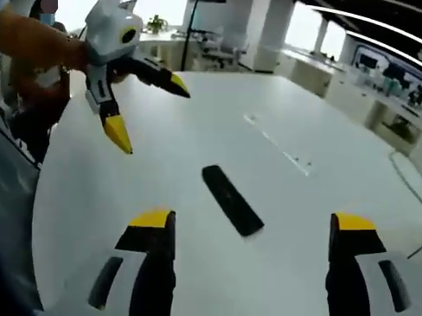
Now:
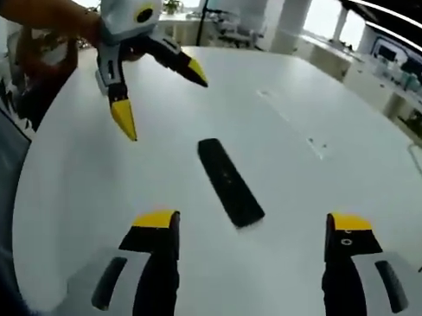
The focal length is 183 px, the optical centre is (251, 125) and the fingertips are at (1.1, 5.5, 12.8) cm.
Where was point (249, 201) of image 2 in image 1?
[250, 214]
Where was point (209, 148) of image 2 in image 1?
[212, 174]
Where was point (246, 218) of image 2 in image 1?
[249, 229]
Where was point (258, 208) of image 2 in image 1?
[258, 220]
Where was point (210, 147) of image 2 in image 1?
[213, 172]
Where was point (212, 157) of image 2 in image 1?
[215, 181]
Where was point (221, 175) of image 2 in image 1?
[225, 196]
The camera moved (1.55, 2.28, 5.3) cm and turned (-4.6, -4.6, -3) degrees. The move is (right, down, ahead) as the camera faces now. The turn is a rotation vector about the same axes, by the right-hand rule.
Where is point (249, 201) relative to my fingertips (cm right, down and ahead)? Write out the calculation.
In image 1: (250, 214)
Lens distortion: small
With the camera's turn undone = (250, 214) rotated by (4.6, 4.6, 3) degrees = (260, 197)
Disparity in x = 260 - 249 = 11 px
Pixels from centre = 260 - 251 = 9 px
Depth = (focal length * move right - pixels from centre * move ahead) / disparity = (183 * 1.55 - 9 * 5.3) / 11 = (283.65 - 47.7) / 11 = 235.95 / 11 = 21.4 cm
Right of the camera: about -0.2 cm
Down from the camera: about 9.5 cm
Offset = (right, down, depth) - fingertips = (-0.2, 9.5, 21.4) - (1.1, 5.5, 12.8) = (-1.3, 4.0, 8.6) cm
Between the fingers? no
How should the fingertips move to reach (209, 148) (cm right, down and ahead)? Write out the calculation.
In image 1: (212, 174)
Lens distortion: too large to triangulate
Estimated depth: about 27.5 cm
Right of the camera: about -6.4 cm
Down from the camera: about 3.7 cm
Offset = (right, down, depth) - fingertips = (-6.4, 3.7, 27.5) - (1.1, 5.5, 12.8) = (-7.5, -1.8, 14.7) cm
Between the fingers? no
